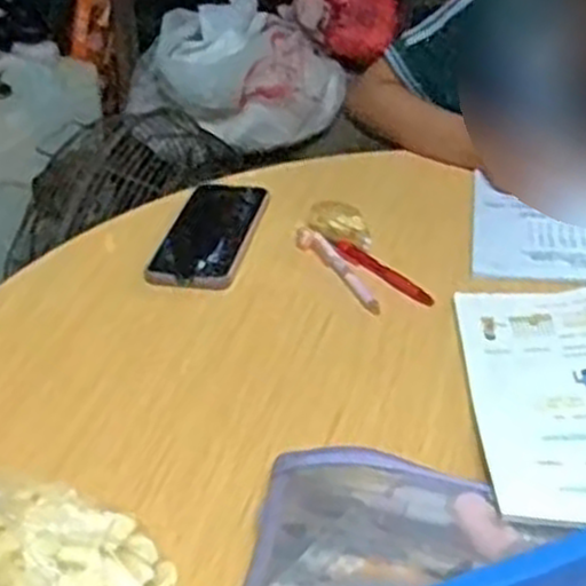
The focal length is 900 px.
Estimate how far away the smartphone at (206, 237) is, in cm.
86.8
